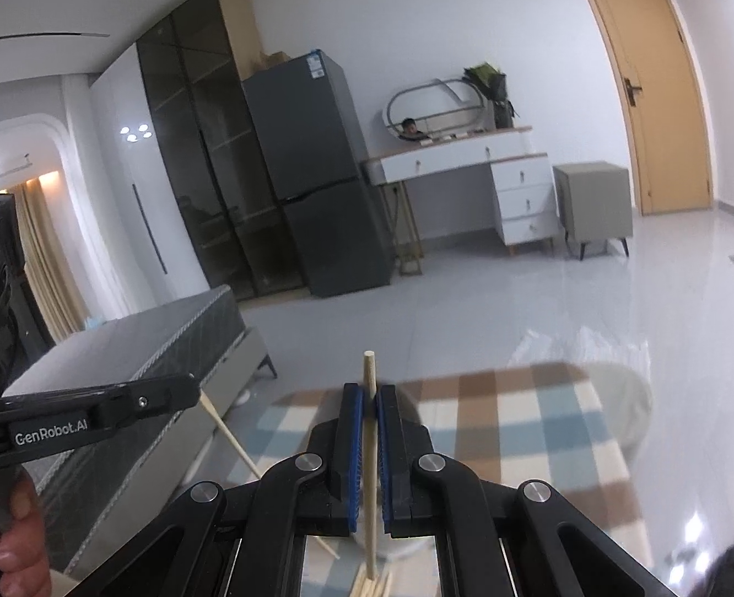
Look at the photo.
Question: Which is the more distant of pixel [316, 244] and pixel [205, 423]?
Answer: pixel [316, 244]

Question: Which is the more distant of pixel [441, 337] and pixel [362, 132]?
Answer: pixel [362, 132]

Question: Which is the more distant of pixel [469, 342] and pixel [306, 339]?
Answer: pixel [306, 339]

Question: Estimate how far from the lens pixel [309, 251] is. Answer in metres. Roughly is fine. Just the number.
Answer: 1.9

